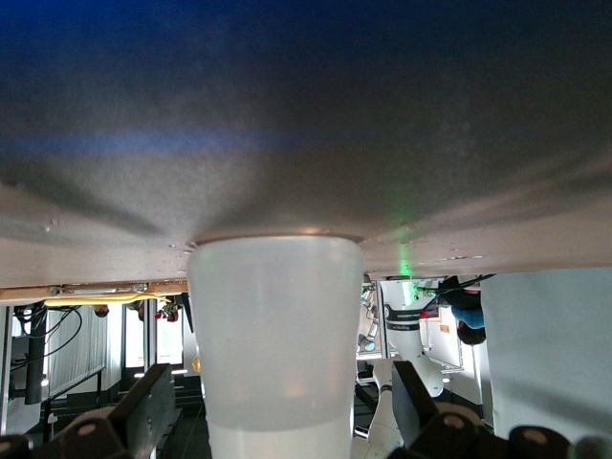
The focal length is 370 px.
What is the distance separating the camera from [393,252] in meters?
0.236

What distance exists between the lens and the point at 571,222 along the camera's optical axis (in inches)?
5.60

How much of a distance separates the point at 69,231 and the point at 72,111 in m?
0.080

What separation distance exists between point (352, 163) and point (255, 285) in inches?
2.85

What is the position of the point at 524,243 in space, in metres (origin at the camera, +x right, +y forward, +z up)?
(0.130, 0.221, -0.007)

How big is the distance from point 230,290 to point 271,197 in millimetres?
56

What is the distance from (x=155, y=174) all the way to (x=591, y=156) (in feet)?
0.245

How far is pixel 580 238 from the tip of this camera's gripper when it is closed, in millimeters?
178

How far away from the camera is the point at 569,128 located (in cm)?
5.2

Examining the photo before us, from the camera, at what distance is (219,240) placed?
0.426 ft

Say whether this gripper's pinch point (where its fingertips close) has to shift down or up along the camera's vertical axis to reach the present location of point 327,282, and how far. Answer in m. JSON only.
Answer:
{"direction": "up", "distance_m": 0.042}

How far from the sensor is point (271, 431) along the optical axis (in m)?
0.118

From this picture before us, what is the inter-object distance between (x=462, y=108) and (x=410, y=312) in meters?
1.293

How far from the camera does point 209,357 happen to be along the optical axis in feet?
0.429

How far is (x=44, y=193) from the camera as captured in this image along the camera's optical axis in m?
0.068

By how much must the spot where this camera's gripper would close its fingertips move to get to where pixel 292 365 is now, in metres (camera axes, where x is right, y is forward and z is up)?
(0.006, -0.043, 0.016)

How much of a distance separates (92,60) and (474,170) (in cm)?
6.2

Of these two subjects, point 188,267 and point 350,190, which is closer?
point 350,190

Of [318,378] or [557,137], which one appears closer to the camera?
[557,137]

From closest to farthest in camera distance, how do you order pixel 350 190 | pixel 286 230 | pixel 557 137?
pixel 557 137, pixel 350 190, pixel 286 230

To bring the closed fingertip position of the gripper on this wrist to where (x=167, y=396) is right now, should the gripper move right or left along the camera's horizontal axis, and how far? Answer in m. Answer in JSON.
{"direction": "left", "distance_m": 0.044}

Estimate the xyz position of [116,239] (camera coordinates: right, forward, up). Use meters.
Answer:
(-0.064, 0.124, -0.003)

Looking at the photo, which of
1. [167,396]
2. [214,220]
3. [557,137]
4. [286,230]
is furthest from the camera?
[167,396]

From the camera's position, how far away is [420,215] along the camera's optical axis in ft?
0.362

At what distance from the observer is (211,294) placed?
0.426 ft

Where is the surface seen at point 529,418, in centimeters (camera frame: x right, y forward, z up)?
(107.0, 177.3, -90.7)
